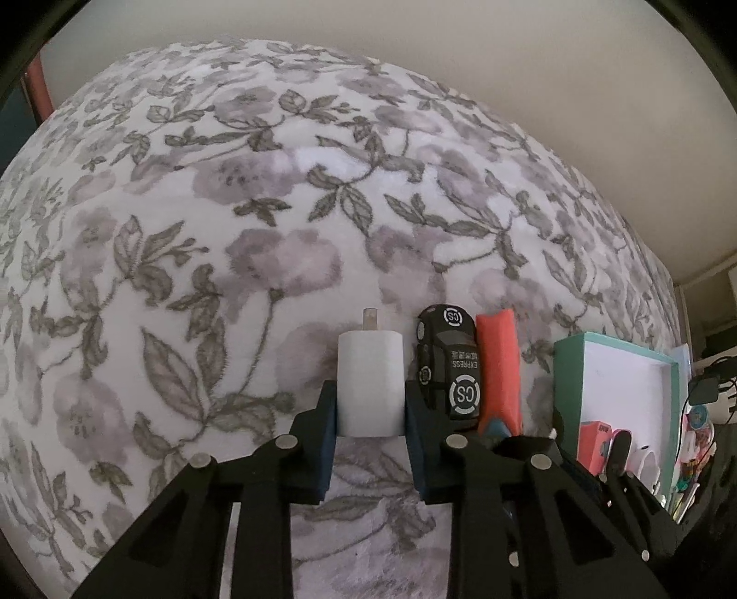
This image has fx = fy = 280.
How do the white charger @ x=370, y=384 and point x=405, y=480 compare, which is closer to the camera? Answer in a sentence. Of the white charger @ x=370, y=384 and point x=405, y=480, the one in front from the camera's view is the white charger @ x=370, y=384.
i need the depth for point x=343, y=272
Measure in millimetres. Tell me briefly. Point x=343, y=272 lies at roughly 159 mm from the camera.
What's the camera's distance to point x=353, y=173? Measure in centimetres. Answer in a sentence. From the viewpoint of this photo, point x=353, y=173 is 18.2 cm away.
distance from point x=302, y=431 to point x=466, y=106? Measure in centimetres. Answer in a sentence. The actual distance between point x=302, y=431 and point x=466, y=106 is close to 37.2 cm.
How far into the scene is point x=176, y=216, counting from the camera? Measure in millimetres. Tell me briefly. Point x=176, y=216 appears at a camera distance of 144 mm.
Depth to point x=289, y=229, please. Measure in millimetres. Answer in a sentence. Seen from the camera, point x=289, y=229 lies at a depth of 160 mm.
